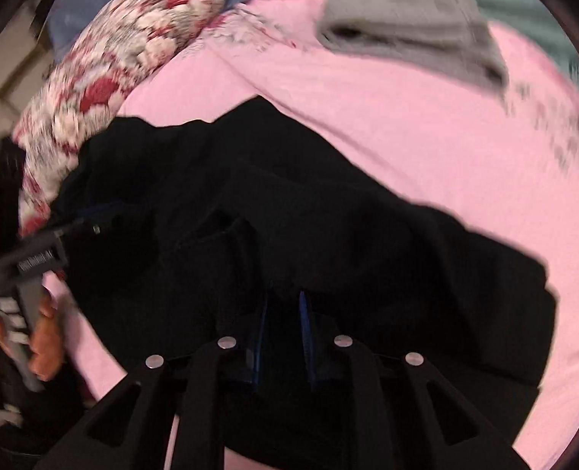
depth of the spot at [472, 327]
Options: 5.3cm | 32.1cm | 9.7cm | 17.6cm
9.7cm
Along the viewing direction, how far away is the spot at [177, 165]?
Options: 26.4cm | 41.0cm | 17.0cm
17.0cm
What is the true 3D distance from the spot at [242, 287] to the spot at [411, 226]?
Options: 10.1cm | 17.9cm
10.1cm
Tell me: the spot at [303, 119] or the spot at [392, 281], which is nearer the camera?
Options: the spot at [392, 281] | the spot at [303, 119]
the spot at [392, 281]
